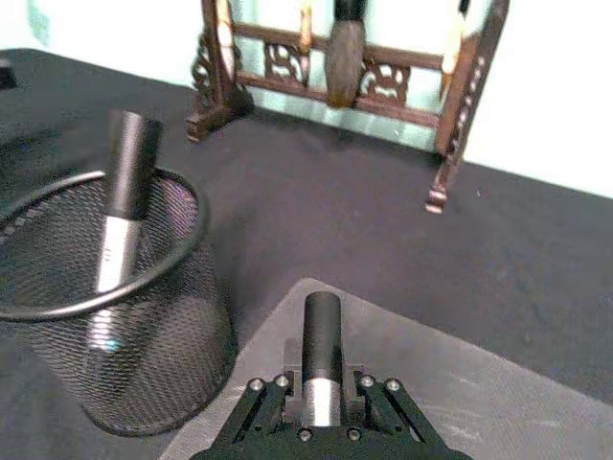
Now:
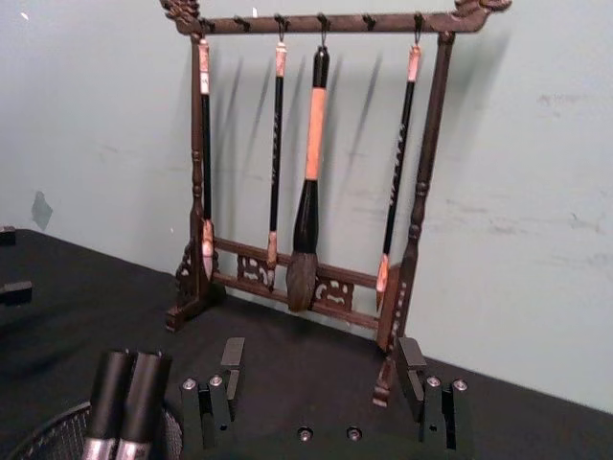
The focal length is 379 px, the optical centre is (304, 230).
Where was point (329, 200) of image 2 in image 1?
out of view
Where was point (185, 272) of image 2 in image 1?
[202, 70]
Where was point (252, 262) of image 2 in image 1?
[281, 51]
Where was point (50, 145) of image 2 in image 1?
out of view
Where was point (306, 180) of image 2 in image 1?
out of view
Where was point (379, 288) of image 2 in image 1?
[447, 68]
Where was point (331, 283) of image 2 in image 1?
[381, 69]
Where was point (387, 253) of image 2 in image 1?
[464, 12]
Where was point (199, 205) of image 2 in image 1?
out of view
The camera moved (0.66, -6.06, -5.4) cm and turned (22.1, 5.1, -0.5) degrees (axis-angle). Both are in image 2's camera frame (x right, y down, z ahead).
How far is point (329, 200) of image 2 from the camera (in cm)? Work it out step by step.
In image 1: out of view, so can't triangulate
Estimated depth ≈ 43.2 cm
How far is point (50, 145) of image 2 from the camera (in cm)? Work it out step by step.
In image 1: out of view, so can't triangulate
Estimated depth ≈ 64.4 cm
